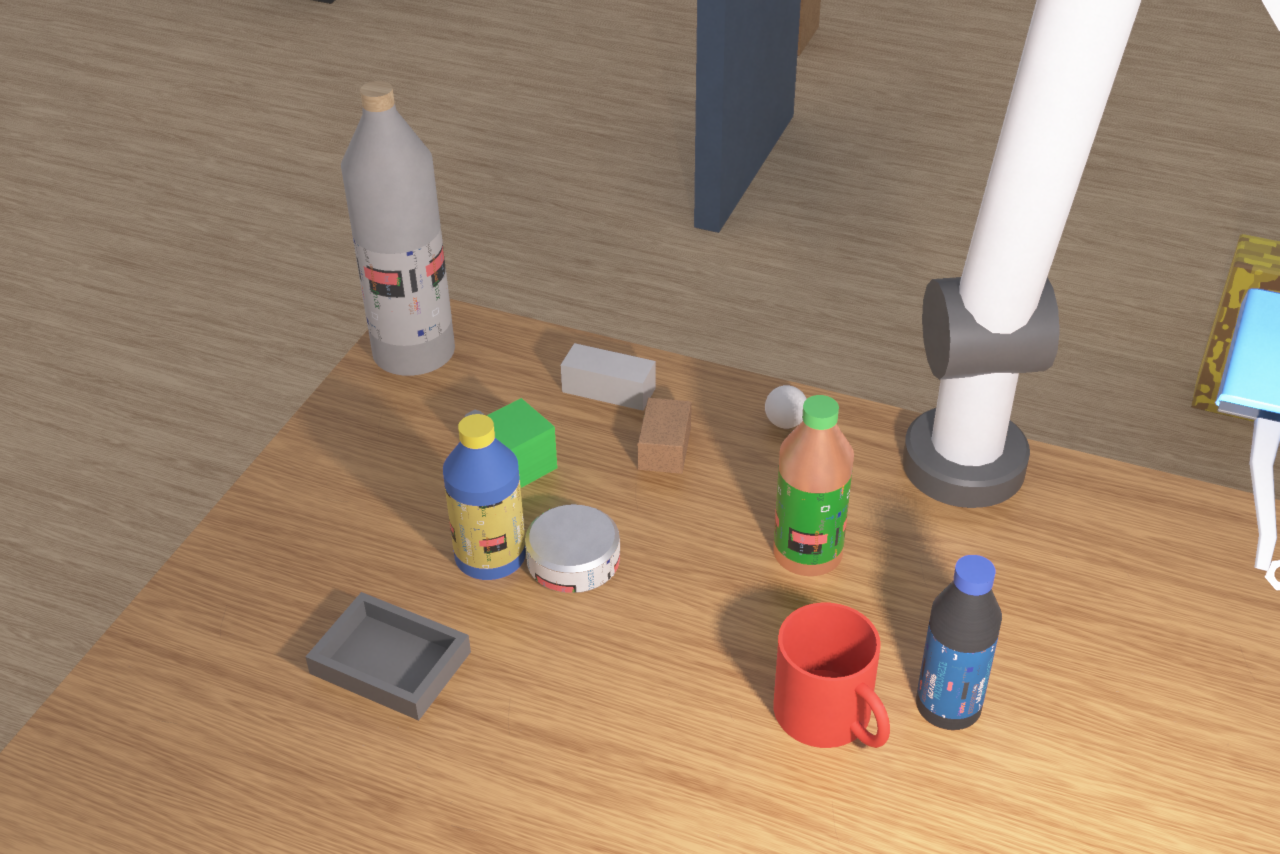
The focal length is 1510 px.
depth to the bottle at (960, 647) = 1.16 metres
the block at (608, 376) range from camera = 1.52 metres
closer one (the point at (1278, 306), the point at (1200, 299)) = the point at (1278, 306)
